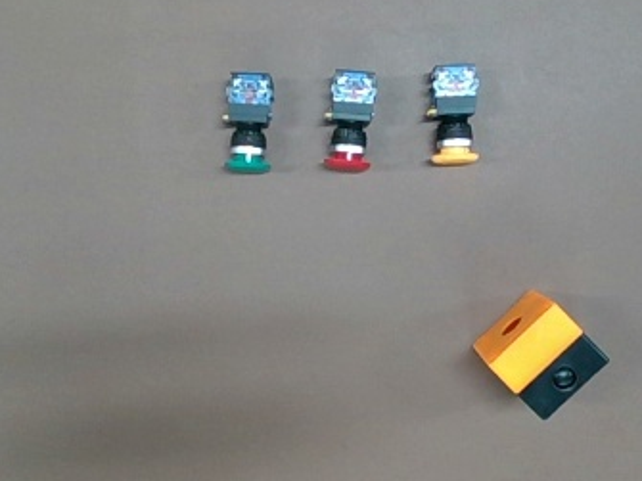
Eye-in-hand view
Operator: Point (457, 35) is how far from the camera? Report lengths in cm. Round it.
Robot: Approximately 63 cm.
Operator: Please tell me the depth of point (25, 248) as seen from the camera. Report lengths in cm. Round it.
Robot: That's 65 cm.
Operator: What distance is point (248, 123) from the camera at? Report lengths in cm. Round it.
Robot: It's 62 cm away.
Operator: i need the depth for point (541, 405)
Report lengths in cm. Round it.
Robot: 57 cm.
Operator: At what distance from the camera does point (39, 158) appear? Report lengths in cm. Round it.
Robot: Roughly 65 cm from the viewpoint.
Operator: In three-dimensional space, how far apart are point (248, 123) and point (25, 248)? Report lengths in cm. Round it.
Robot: ~23 cm
